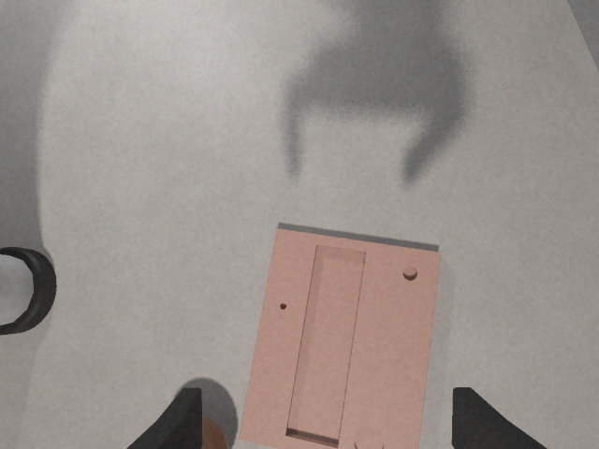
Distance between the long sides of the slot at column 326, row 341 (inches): 2 inches
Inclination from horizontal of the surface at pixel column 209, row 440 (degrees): 66 degrees
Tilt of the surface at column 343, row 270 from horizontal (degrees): 0 degrees
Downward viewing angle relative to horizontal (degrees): 77 degrees
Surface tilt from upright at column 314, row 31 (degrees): 90 degrees
